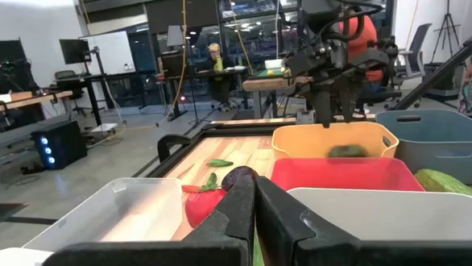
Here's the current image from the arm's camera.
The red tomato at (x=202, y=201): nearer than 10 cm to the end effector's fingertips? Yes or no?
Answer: No.
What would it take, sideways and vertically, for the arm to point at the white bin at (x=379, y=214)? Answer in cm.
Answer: Right: 15.9 cm, down: 11.9 cm.
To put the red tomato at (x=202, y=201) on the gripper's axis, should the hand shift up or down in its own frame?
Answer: Down.
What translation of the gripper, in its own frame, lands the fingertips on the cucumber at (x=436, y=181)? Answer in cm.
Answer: Right: 28.0 cm, down: 11.7 cm, forward: 22.6 cm.
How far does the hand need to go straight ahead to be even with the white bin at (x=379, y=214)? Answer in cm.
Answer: 15.1 cm.
